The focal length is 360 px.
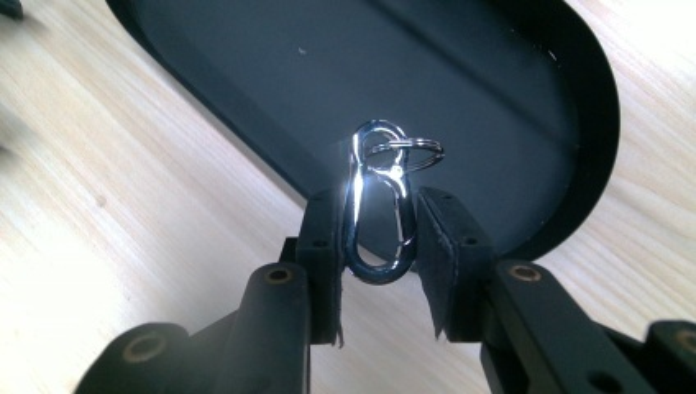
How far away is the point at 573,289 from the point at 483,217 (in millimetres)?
61

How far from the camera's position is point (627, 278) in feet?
0.62

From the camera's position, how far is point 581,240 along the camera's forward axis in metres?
0.19

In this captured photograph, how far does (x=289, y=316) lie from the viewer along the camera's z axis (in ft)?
0.20

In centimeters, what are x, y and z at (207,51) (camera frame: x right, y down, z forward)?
(-8.0, -8.3, 20.3)

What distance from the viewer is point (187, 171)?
0.20 meters

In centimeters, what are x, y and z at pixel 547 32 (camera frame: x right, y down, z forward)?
(10.7, -8.8, 19.0)

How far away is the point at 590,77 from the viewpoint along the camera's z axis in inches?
7.11

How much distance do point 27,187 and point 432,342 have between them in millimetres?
241

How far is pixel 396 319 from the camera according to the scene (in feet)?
0.62

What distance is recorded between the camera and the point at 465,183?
194 mm

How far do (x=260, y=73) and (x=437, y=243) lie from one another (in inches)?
6.26

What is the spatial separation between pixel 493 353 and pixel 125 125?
0.707 feet

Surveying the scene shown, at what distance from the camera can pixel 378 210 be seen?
19.3cm
